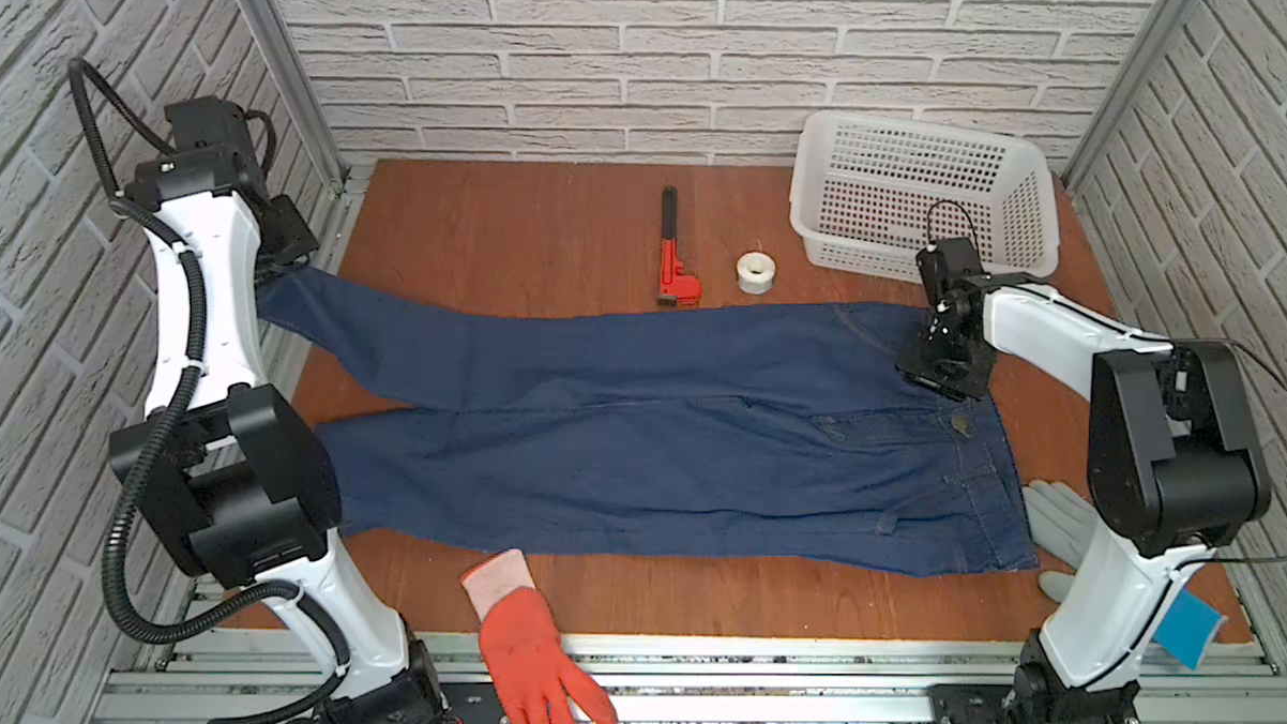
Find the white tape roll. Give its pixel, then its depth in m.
(757, 273), 1.100 m
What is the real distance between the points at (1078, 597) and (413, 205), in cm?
100.3
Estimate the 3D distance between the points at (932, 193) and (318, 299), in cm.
89.6
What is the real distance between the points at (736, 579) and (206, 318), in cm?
60.0
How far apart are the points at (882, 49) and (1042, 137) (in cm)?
33.2
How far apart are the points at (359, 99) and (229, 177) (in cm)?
64.2
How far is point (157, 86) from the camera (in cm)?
83.8
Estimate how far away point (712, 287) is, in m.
1.10
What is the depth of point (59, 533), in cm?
70.5
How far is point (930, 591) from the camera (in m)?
0.85
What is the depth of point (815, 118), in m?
1.18
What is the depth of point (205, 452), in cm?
50.2
